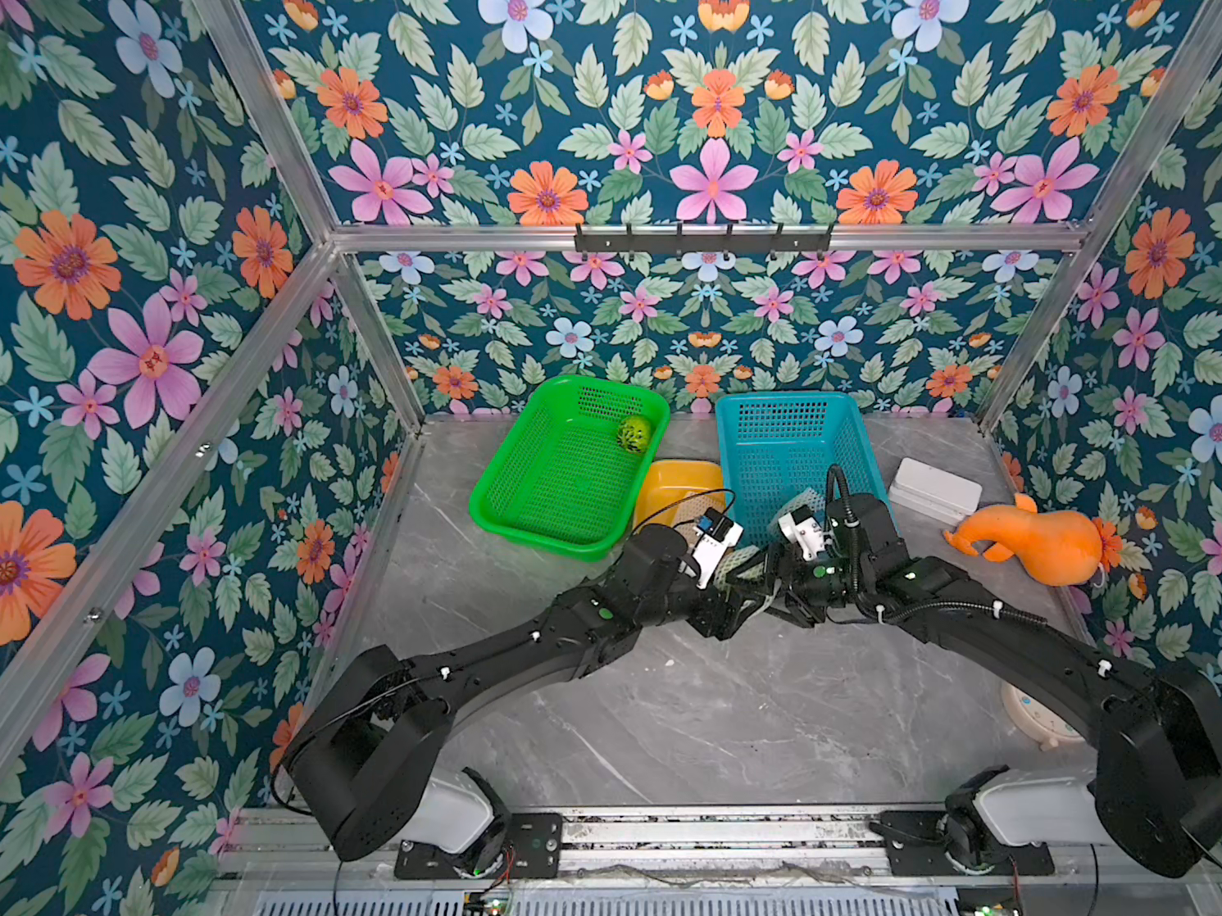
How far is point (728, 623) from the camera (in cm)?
72.1
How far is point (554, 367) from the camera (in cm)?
116.0
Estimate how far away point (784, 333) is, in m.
1.121
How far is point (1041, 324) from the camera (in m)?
1.059
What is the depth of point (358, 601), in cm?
102.8
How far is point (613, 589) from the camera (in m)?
0.656
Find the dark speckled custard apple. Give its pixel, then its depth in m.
(633, 435), 1.111 m
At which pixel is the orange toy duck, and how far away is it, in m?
(1049, 548), 0.938 m
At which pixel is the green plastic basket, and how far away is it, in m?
(563, 482), 1.117 m
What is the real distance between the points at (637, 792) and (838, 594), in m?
0.383
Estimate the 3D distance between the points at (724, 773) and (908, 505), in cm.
56.7
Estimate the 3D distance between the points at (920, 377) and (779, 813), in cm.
83.3
